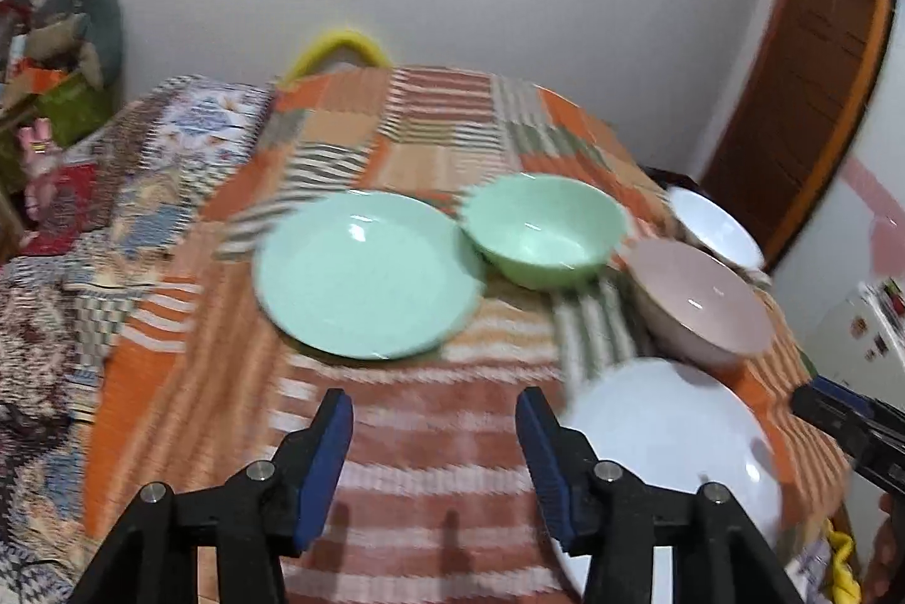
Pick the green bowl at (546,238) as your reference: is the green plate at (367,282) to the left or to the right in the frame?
left
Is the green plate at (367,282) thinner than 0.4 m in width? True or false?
True.
